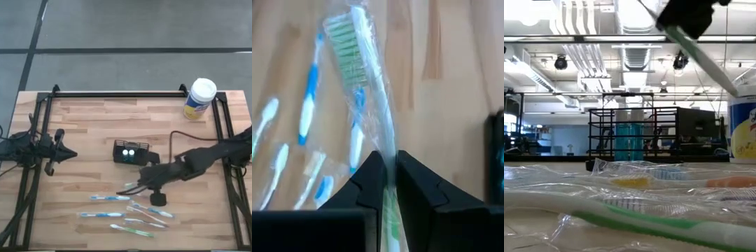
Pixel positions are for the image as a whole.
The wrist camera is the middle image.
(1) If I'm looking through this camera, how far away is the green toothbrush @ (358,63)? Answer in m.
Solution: In this image, the depth of the green toothbrush @ (358,63) is roughly 0.125 m.
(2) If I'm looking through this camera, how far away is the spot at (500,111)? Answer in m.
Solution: In this image, the depth of the spot at (500,111) is roughly 0.297 m.
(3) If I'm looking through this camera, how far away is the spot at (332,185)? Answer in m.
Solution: In this image, the depth of the spot at (332,185) is roughly 0.261 m.
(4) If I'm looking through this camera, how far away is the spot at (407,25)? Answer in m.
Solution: In this image, the depth of the spot at (407,25) is roughly 0.362 m.
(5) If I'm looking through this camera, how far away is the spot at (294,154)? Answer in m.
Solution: In this image, the depth of the spot at (294,154) is roughly 0.274 m.
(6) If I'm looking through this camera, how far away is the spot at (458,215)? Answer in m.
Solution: In this image, the depth of the spot at (458,215) is roughly 0.050 m.
